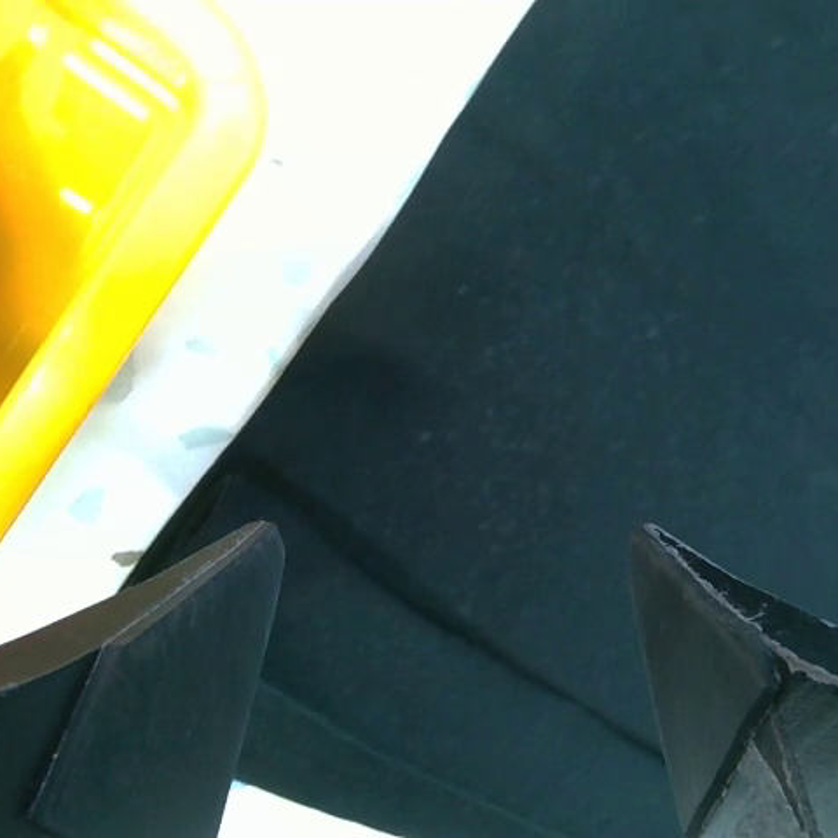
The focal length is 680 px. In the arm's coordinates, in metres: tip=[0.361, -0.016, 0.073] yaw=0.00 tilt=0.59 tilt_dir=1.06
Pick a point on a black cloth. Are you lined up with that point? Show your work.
Black cloth: at (700, 283)
Spot straight below the gripper: (394, 438)
Error right in the image ≈ 0.103 m
Error up in the image ≈ 0.043 m
Image right, in the arm's axes = (cos(yaw), sin(yaw)) = (cos(0.00), sin(0.00)) = (1.000, 0.000)
Image up, in the arm's axes = (-sin(yaw), cos(yaw)) = (0.000, 1.000)
Move = error right × image right + error up × image up = 0.103 × (1.000, 0.000) + 0.043 × (0.000, 1.000) = (0.103, 0.043) m
Goal = tip + move = (0.361, -0.016) + (0.103, 0.043) = (0.464, 0.027) m
Distance to move = √(0.103² + 0.043²) = 0.112 m
Lined up (within 0.02 m)? 0.112 ≥ 0.02, so no
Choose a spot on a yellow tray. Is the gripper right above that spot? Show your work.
Yellow tray: at (107, 117)
Spot straight below the gripper: (394, 438)
Error right in the image ≈ -0.063 m
Error up in the image ≈ 0.087 m
Image right, in the arm's axes = (cos(yaw), sin(yaw)) = (cos(0.00), sin(0.00)) = (1.000, 0.000)
Image up, in the arm's axes = (-sin(yaw), cos(yaw)) = (0.000, 1.000)
Move = error right × image right + error up × image up = -0.063 × (1.000, 0.000) + 0.087 × (0.000, 1.000) = (-0.063, 0.087) m
Goal = tip + move = (0.361, -0.016) + (-0.063, 0.087) = (0.298, 0.071) m
Distance to move = √((-0.063)² + 0.087²) = 0.107 m
Lined up (within 0.02 m)? 0.107 ≥ 0.02, so no
